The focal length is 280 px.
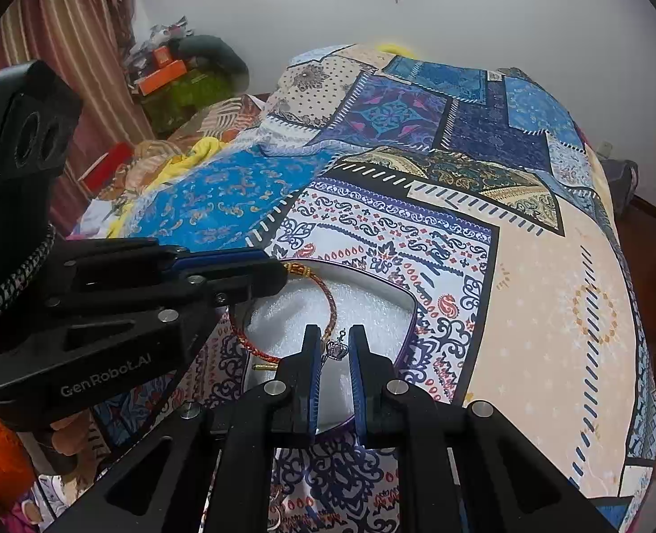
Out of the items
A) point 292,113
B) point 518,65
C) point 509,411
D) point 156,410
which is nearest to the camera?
point 509,411

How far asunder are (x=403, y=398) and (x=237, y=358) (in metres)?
0.116

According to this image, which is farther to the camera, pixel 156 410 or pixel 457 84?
pixel 457 84

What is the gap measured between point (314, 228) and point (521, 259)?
6.61 inches

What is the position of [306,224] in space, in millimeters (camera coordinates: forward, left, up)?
(220, 17, 33)

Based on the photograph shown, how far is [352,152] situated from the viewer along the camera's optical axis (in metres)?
0.329

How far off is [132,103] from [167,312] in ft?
6.406

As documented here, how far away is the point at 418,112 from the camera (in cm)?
42.0

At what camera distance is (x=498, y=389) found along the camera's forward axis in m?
0.128

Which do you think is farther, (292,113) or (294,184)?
(292,113)

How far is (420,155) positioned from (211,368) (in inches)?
11.34

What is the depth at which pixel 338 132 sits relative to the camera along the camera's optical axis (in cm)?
42.3

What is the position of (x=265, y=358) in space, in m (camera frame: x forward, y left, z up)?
(0.129, 0.031, -0.045)

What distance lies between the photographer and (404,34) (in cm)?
91.0

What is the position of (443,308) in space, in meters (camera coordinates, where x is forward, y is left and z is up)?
(0.166, -0.074, -0.027)

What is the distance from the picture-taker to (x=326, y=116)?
46.5 centimetres

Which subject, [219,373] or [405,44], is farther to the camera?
[405,44]

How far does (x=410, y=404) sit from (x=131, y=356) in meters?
0.082

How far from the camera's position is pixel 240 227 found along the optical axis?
0.791ft

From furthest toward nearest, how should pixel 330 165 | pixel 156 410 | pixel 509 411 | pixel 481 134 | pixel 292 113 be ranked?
1. pixel 292 113
2. pixel 481 134
3. pixel 330 165
4. pixel 156 410
5. pixel 509 411

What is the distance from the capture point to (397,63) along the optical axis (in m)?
0.552

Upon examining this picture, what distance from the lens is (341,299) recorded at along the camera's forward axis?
15.4 cm

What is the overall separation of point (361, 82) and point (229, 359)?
1.868 feet
